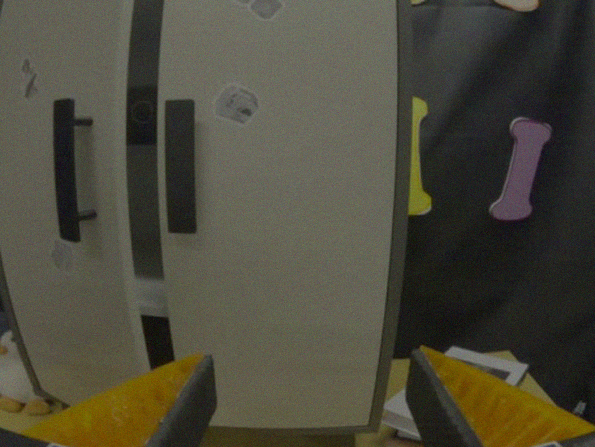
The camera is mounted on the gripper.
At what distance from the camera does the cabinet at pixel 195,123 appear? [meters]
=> 0.388
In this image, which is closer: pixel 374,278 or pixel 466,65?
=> pixel 374,278
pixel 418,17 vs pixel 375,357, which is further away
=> pixel 418,17
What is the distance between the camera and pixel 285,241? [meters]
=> 0.431
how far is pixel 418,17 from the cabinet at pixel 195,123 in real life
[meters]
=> 0.774
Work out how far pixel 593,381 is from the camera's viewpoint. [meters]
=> 0.995
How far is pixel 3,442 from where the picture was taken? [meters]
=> 0.066
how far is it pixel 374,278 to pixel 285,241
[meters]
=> 0.110
